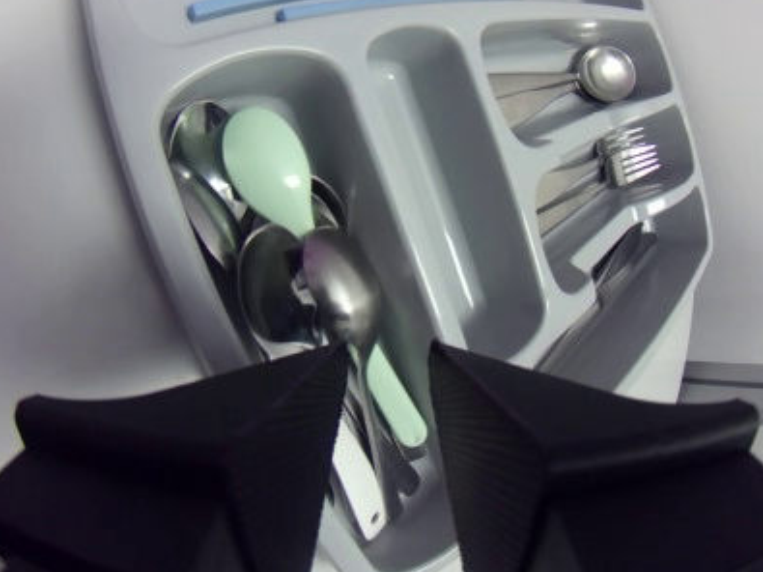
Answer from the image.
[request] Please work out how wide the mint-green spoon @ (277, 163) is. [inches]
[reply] Close to 1.0 in.
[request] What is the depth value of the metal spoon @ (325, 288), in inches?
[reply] That's 5.2 in.
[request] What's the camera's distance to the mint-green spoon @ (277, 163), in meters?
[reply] The mint-green spoon @ (277, 163) sits about 0.130 m away.
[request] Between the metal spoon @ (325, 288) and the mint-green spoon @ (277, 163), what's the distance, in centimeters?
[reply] Estimated: 4.1 cm.
